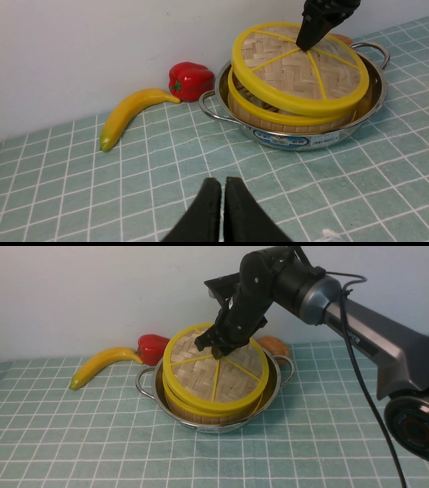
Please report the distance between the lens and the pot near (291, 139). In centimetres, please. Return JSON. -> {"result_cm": 43.8}
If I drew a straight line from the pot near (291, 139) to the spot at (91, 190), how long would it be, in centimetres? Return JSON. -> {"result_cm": 32.9}
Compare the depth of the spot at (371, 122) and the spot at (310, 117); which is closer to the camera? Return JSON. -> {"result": "spot at (310, 117)"}
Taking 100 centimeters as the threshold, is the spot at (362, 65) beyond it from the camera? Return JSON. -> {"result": false}
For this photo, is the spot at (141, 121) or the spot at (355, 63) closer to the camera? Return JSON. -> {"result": "spot at (355, 63)"}
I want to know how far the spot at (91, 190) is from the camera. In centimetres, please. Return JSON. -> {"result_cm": 49.4}
